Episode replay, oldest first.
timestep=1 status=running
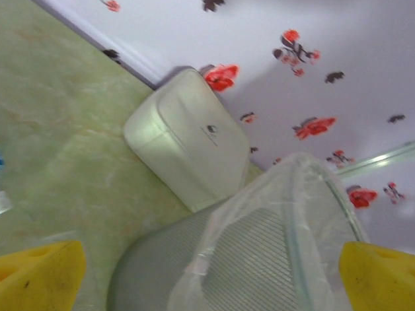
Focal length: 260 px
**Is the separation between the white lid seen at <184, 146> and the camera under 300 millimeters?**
Nope.

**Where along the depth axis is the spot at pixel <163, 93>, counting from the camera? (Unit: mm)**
462 millimeters.

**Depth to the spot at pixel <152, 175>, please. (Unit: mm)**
490 millimeters.

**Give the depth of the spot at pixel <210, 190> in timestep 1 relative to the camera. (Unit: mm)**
476 millimeters.

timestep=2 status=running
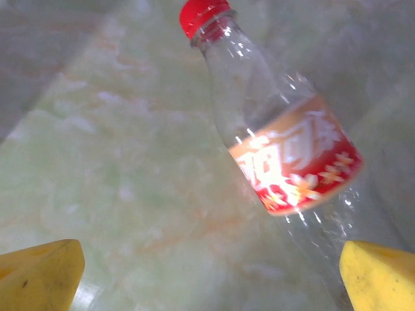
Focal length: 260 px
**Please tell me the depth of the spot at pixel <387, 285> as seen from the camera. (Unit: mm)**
71 millimeters.

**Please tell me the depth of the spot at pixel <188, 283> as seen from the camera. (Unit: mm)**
173 millimeters.

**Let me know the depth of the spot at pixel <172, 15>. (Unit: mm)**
185 millimeters.

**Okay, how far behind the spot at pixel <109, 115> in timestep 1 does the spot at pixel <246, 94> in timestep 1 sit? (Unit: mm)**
181 millimeters.

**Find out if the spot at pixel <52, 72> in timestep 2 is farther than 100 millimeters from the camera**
Yep.

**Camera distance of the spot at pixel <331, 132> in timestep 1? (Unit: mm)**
769 millimeters.

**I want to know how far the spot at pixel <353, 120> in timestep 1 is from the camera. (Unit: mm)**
727 millimeters.

